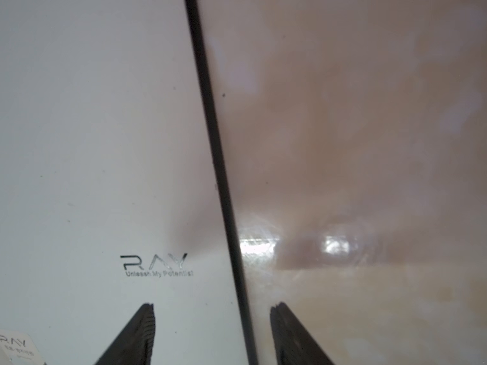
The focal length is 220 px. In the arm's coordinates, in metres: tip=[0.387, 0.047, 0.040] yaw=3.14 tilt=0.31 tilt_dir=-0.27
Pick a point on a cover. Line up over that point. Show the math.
Cover: at (56, 150)
Where the gripper would land: (223, 271)
Gap right in the picture ≈ -0.094 m
Gap up in the picture ≈ 0.059 m
Picture right, in the arm's axes = (cos(yaw), sin(yaw)) = (cos(3.14), sin(3.14)) = (-1.000, 0.002)
Picture up, in the arm's axes = (-sin(yaw), cos(yaw)) = (-0.002, -1.000)
Move = gap right · picture right + gap up · picture up = -0.094 · (-1.000, 0.002) + 0.059 · (-0.002, -1.000) = (0.094, -0.059) m
New position = tip + move = (0.387, 0.047) + (0.094, -0.059) = (0.481, -0.012) m
Distance to move = √(0.094² + (-0.059)²) = 0.111 m
Lined up already (within 0.02 m)? 0.111 ≥ 0.02, so no
